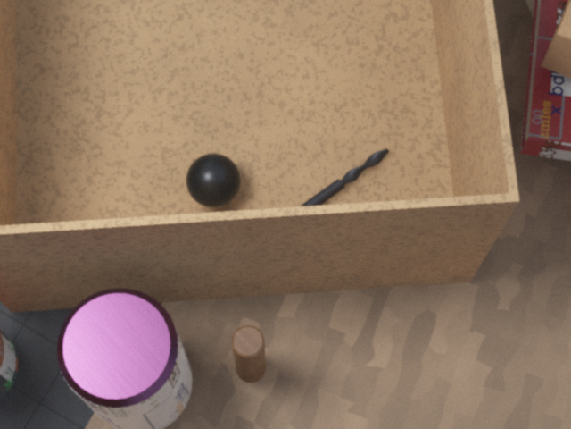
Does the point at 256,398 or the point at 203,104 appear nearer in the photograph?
the point at 256,398

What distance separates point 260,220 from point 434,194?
210 mm

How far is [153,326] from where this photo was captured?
2.157ft

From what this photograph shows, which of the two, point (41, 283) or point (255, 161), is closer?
point (41, 283)

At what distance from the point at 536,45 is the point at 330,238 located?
0.733ft

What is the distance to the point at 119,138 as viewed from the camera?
818mm

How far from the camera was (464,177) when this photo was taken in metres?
0.76

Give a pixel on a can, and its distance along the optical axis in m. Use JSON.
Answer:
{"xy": [125, 359], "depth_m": 0.652}

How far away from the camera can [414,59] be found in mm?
837

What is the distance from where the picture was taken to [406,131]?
32.31 inches

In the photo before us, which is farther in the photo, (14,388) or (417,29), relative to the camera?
(417,29)

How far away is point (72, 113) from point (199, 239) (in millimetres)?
210

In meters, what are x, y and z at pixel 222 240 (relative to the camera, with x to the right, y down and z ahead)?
(-0.034, 0.014, 0.662)

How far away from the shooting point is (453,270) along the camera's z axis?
75.9cm

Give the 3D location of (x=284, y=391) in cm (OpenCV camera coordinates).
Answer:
(-0.1, 11.2, 77.0)

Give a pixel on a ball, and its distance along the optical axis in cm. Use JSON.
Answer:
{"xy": [213, 180], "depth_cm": 77.2}

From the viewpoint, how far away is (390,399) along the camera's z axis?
76.9 cm

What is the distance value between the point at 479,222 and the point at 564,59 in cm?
13.7

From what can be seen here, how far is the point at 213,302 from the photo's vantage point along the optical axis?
787 millimetres
